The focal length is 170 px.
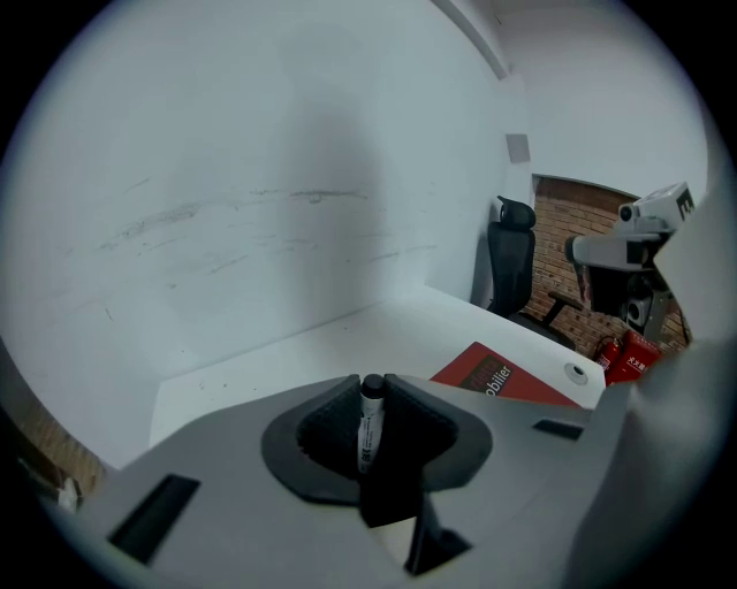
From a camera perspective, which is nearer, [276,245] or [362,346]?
[276,245]

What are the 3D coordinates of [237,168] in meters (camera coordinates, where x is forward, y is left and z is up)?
(0.203, 0.211, 0.200)

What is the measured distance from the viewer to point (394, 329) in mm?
392

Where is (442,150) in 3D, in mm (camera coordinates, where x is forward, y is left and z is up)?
(448, -239, 467)

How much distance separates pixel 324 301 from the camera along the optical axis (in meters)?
0.391

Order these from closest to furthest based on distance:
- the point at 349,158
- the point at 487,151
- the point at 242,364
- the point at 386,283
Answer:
the point at 242,364
the point at 349,158
the point at 386,283
the point at 487,151

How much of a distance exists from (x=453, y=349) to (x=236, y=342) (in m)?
0.438

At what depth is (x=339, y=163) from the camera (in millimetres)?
299

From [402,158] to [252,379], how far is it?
589mm

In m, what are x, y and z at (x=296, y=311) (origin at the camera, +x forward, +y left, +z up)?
(0.356, 0.157, -0.040)

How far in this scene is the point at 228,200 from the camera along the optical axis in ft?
0.704

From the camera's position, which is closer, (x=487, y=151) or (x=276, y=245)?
(x=276, y=245)

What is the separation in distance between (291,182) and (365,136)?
0.198 m

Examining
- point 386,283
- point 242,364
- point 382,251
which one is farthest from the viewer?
point 386,283

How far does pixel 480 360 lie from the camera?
9.74 inches

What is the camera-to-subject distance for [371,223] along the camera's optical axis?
15.57 inches

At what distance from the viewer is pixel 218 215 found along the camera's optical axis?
213mm

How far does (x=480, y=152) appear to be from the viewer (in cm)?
58.7

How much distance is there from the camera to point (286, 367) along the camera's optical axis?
28.5cm

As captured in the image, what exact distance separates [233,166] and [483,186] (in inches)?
37.83

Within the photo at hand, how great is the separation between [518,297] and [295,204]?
1229mm

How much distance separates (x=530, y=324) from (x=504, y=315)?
319 millimetres

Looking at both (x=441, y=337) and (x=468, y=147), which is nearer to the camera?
(x=441, y=337)
